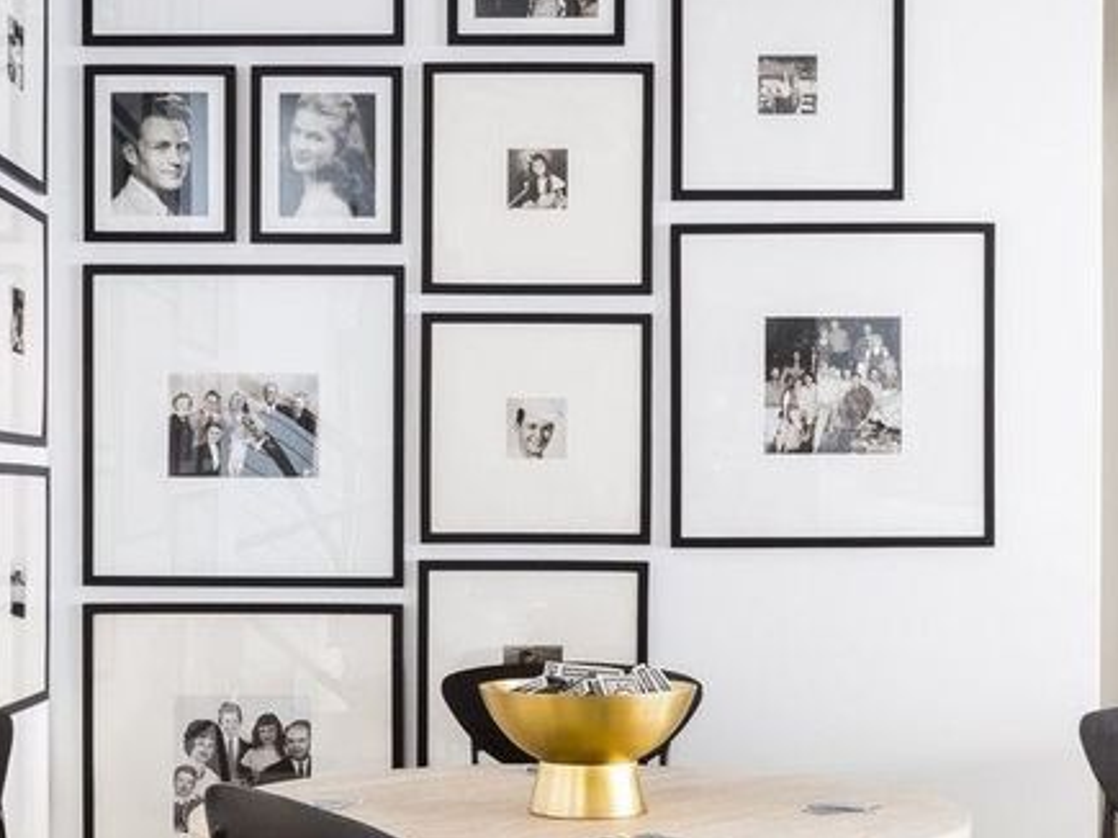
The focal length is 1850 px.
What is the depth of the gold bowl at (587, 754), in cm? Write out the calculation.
Opposite edges: (482, 697), (693, 697)
True size ≈ 27.7 cm
Size in the image = 693 - 482 = 211 px
Depth = focal length · true size / size in the image = 1850 · 27.7 / 211 = 242.9 cm
